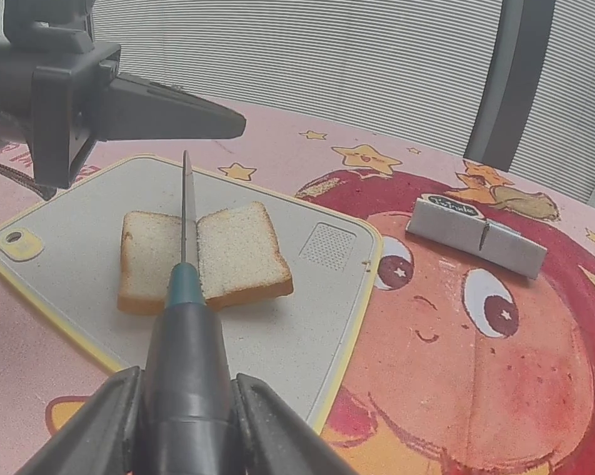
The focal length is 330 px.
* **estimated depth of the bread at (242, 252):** 0.187 m
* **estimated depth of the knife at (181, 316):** 0.082 m
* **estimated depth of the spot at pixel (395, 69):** 0.798 m
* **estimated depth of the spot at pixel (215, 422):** 0.066 m
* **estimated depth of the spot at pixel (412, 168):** 0.396 m
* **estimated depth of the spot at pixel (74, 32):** 0.102 m
